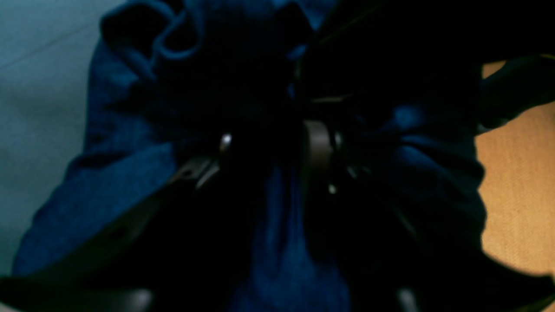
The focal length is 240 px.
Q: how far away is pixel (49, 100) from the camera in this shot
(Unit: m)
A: 0.117 m
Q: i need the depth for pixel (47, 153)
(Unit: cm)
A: 11.0 cm
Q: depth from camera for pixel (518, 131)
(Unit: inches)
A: 42.3 in
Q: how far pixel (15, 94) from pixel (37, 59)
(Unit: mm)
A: 22 mm
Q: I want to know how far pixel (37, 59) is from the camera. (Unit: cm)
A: 12.2 cm
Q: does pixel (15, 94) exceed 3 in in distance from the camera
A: Yes
